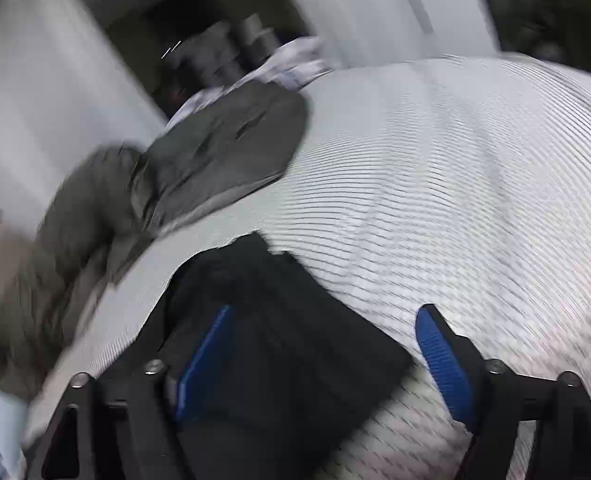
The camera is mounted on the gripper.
Based on this photo, what's the distance between point (115, 84) and point (412, 273)? Give it in mm.

The direct distance between point (115, 84) and point (412, 273) works out to 2226 mm.

Could you estimate how far point (115, 84) is from the camera? Give it in mm.

Point (115, 84) has a depth from the camera of 1530 mm.

Assess if point (303, 74) is at a larger distance from the camera than point (157, 147). True or false?

True.

How do point (157, 271) and point (243, 117) compare, which is closer to the camera?

In the depth comparison of point (157, 271) and point (243, 117), the closer one is point (157, 271).

In three-dimensional space, how far apart are point (157, 271) and point (157, 147)? Give it in mm.

The segment joining point (157, 271) and point (157, 147) has a length of 599 mm.

Straight-line distance, point (243, 117) to point (303, 74)? Give it in mm.

The segment joining point (243, 117) and point (303, 74) has a length of 494 mm.

